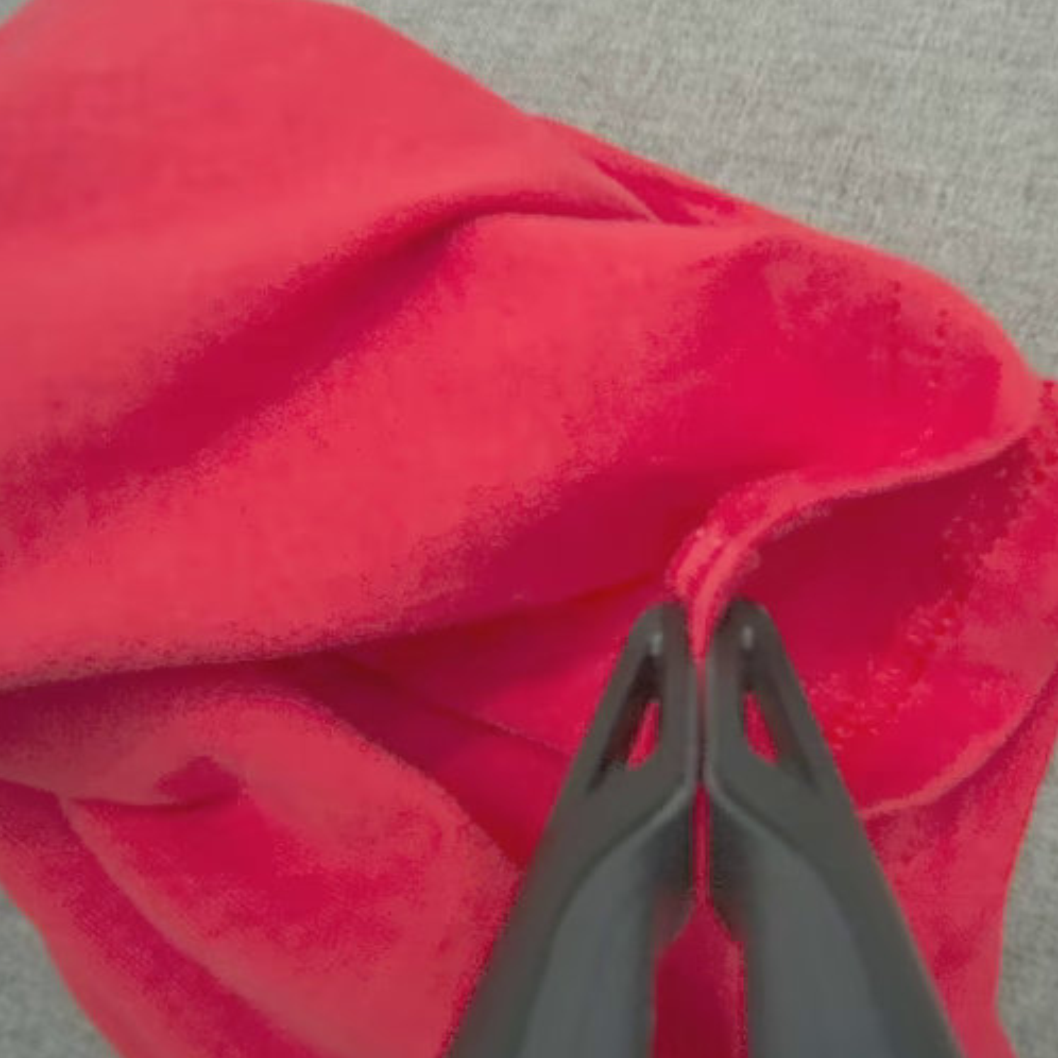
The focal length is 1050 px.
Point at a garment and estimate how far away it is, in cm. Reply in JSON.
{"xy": [139, 425], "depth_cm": 10.0}
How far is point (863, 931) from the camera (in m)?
0.067
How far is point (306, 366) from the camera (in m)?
0.106
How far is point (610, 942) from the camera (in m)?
0.068
